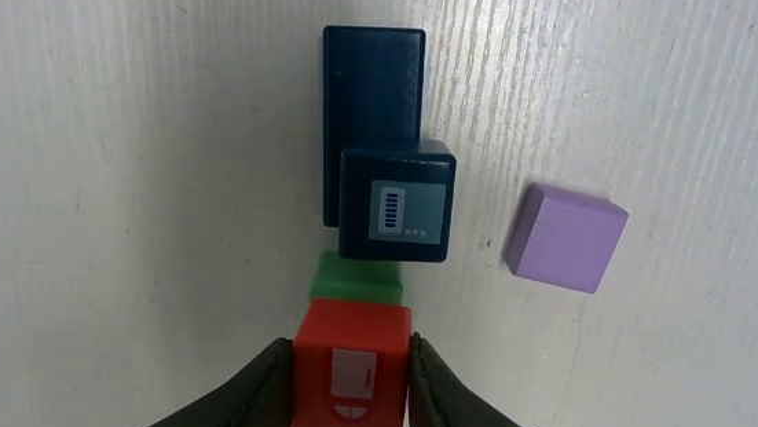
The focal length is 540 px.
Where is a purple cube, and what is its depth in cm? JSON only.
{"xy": [564, 233], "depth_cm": 17.5}
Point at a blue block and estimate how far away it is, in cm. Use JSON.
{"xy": [396, 188], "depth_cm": 13.9}
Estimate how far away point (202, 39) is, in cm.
16.7
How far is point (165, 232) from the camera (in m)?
0.191
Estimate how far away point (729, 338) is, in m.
0.206
